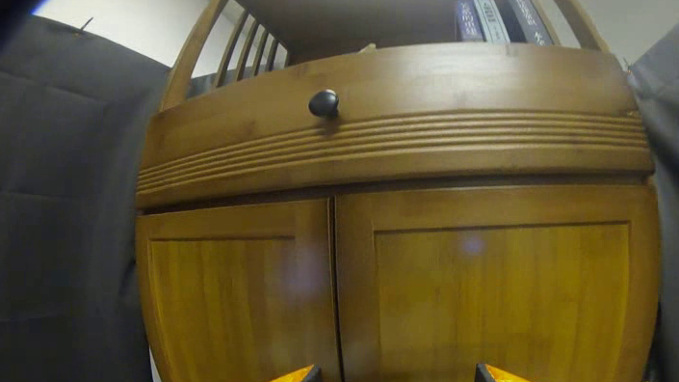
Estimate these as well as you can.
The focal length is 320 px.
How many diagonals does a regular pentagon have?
A regular pentagon has five diagonals.
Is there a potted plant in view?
No, there isn't.
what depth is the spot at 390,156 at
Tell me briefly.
Roughly 10 inches from the viewpoint.
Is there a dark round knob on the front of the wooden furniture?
Yes, there is.
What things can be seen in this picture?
A wooden cabinet with a drawer and doors, some books on its upper shelf, dark grey fabric at the sides, and the orange and black tips of a gripper.
